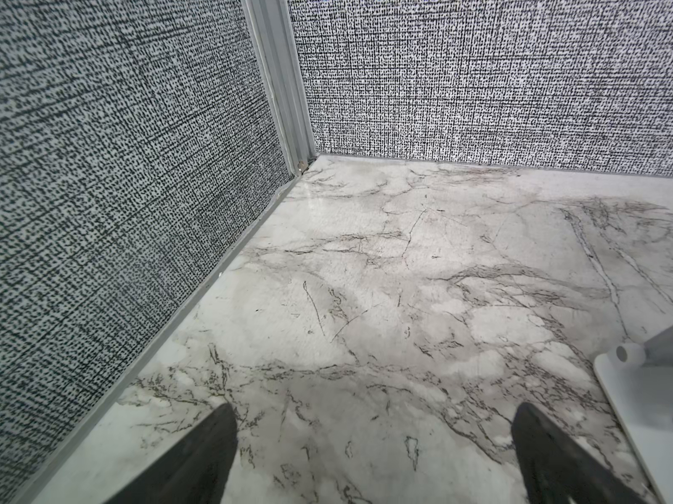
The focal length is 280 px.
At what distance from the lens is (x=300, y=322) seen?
238mm

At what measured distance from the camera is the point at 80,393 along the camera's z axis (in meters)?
0.27

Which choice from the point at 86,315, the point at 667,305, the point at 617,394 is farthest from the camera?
the point at 86,315

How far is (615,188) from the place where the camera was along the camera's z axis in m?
0.29

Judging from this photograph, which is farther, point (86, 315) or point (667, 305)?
point (86, 315)

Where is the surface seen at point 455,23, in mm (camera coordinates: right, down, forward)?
(146, -262, 334)

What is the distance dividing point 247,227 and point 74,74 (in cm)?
22.2

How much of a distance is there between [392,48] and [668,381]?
1.384ft

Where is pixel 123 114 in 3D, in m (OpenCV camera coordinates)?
(-0.185, -0.113, 0.275)

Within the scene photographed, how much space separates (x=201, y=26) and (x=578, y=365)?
0.47 meters

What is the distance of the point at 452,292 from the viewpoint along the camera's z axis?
0.23 meters

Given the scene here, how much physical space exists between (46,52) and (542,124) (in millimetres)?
501

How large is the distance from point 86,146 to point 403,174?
0.32m

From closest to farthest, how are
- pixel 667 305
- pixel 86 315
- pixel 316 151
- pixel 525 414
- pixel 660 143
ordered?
pixel 525 414 → pixel 667 305 → pixel 86 315 → pixel 660 143 → pixel 316 151

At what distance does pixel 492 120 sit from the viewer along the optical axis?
37.7 cm

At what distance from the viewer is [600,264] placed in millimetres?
227

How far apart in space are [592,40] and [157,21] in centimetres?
46.0

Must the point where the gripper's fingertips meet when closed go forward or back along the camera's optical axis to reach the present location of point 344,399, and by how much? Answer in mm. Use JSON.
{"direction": "forward", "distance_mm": 95}

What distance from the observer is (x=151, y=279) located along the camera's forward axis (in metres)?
0.31

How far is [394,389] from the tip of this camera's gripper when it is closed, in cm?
10.4

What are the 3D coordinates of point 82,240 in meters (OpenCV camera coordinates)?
(-0.206, -0.008, 0.258)

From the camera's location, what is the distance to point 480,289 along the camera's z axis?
9.06 inches

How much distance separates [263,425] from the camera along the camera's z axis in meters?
0.19

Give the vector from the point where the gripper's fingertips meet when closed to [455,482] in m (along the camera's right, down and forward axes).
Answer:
(0.054, 0.067, 0.053)

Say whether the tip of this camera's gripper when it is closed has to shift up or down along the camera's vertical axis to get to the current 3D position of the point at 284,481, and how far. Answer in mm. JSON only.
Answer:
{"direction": "down", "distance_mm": 71}

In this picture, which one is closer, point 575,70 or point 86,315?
point 86,315

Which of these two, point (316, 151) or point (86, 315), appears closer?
point (86, 315)
